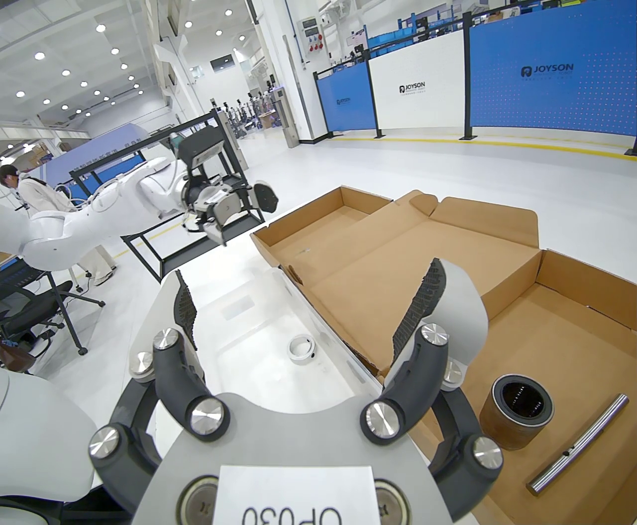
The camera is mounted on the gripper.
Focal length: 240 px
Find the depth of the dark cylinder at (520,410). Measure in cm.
Close to 22.0 cm.
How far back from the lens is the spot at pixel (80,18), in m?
I'd say 3.236 m.
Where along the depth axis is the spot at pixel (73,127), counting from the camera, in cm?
I'd estimate 491.7 cm.
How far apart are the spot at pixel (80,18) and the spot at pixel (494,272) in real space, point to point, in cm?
They're about 595.5 cm apart.
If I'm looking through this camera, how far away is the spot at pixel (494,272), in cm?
Its depth is about 33.5 cm.
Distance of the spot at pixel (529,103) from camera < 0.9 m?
no
